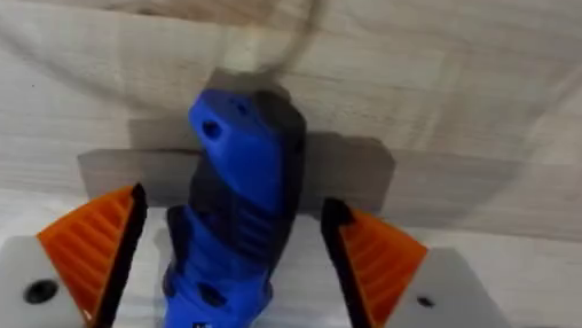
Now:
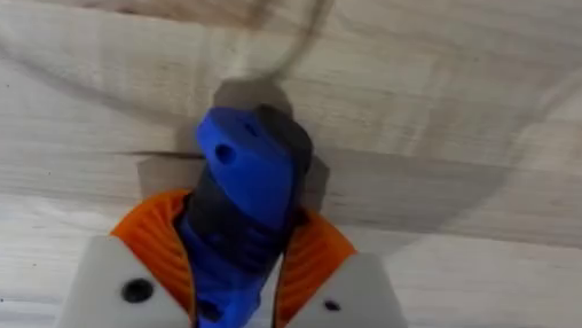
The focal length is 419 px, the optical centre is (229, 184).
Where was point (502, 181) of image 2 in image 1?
[514, 176]
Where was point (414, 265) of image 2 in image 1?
hidden
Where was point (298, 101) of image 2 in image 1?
[310, 97]
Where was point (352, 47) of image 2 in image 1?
[362, 44]
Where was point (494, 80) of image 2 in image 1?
[503, 75]
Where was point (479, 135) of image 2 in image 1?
[490, 130]
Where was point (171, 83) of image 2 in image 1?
[187, 81]
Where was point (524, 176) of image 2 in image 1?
[536, 170]
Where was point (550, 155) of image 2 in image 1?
[562, 149]
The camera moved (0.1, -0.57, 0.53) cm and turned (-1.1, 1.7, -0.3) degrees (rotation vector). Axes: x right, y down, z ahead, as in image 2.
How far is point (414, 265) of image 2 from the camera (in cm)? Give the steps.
Match in image 1: hidden, so can't triangulate
Estimated depth ≈ 23.2 cm
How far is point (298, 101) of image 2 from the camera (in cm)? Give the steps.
Match in image 1: (310, 97)
Lens distortion: small
With the camera's turn undone = (310, 97) rotated by (1.1, -1.7, 0.3) degrees = (298, 89)
Shift in y = 89 − 101 = -12 px
Pixels from centre = 89 − 184 = -95 px
Depth = (focal length × move down − pixels from centre × move ahead) / shift = (419 × (-0.57) − (-95) × 0.53) / (-12) = (-238.83 − (-50.35)) / (-12) = -188.48 / (-12) = 15.7 cm
